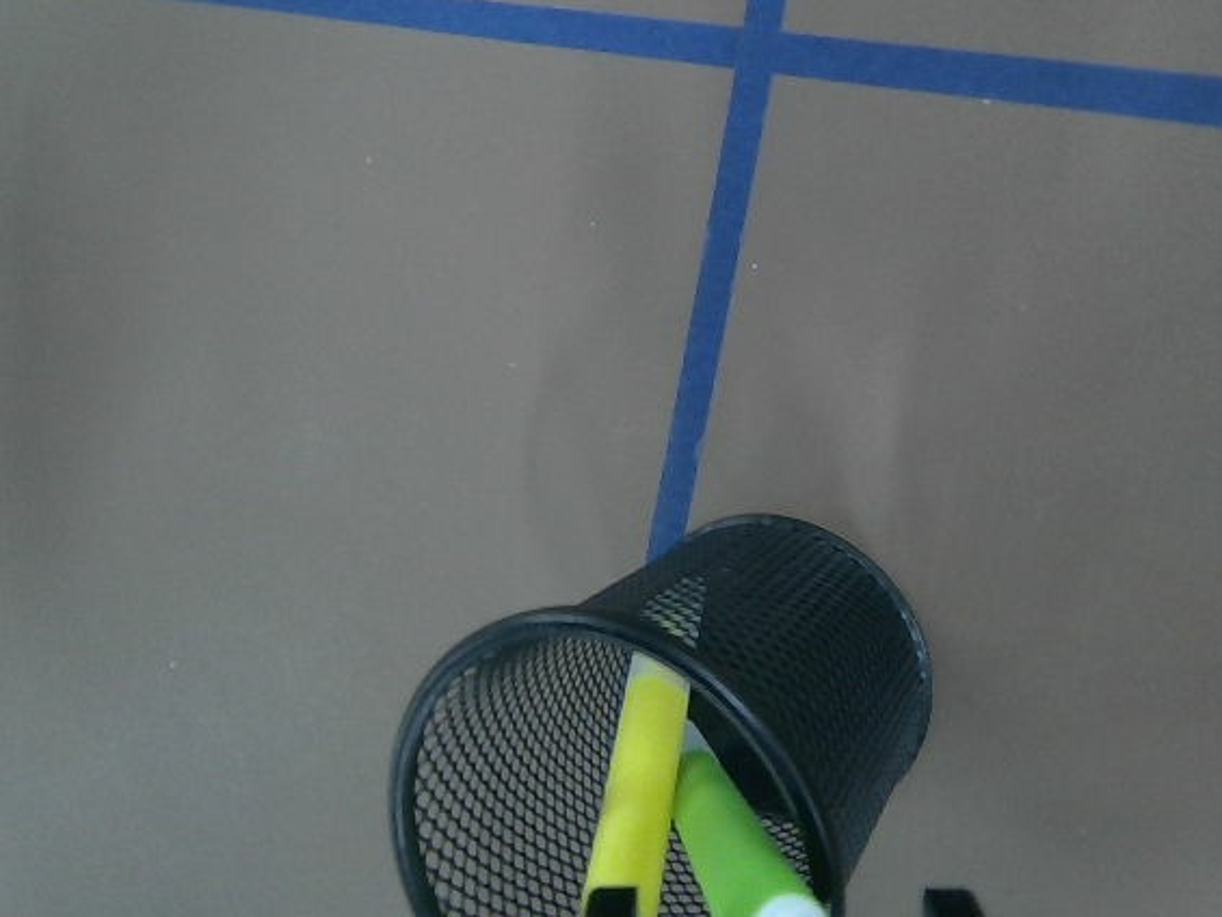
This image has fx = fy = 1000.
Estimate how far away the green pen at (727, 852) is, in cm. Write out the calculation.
True size ~ 1.5 cm
Edge pixels: (695, 876), (764, 827)
Apparent size = sqrt((764 - 695)**2 + (876 - 827)**2) = 85 px
Distance = focal length * true size / apparent size = 1000 * 1.5 / 85 = 17.6 cm
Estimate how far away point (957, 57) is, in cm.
22.9
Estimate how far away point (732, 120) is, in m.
0.25
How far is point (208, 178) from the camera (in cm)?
32.7
